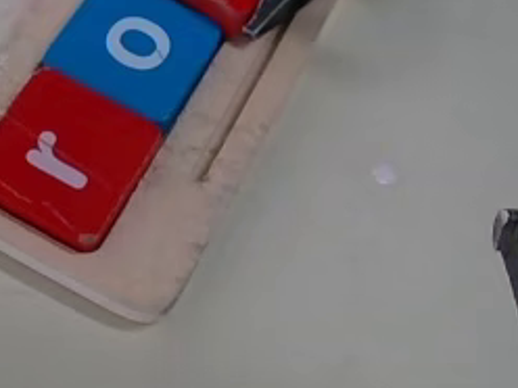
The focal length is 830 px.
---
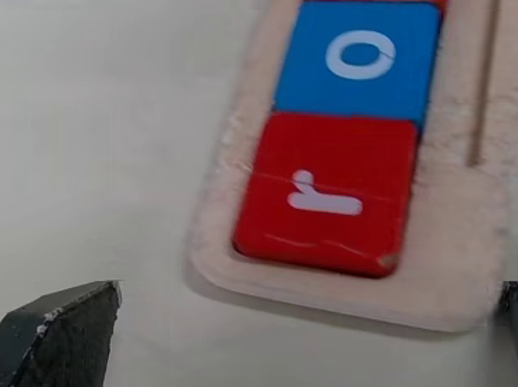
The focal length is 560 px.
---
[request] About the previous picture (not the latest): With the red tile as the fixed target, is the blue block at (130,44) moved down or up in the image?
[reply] down
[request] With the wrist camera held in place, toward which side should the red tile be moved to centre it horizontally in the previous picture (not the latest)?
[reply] right
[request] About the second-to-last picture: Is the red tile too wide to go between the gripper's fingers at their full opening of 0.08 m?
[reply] no
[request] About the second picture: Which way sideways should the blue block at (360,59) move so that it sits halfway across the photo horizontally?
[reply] left
